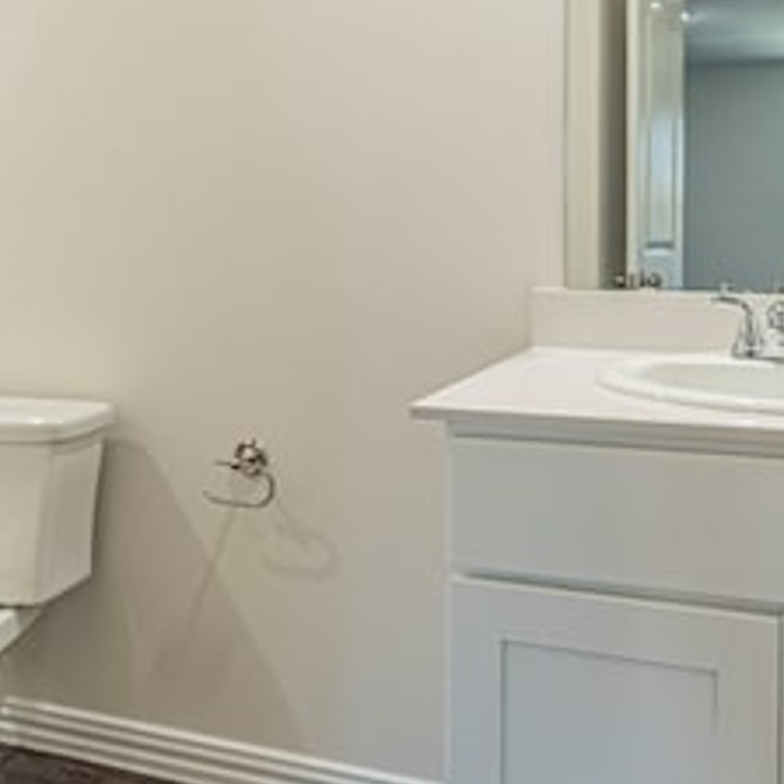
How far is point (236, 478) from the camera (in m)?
1.897
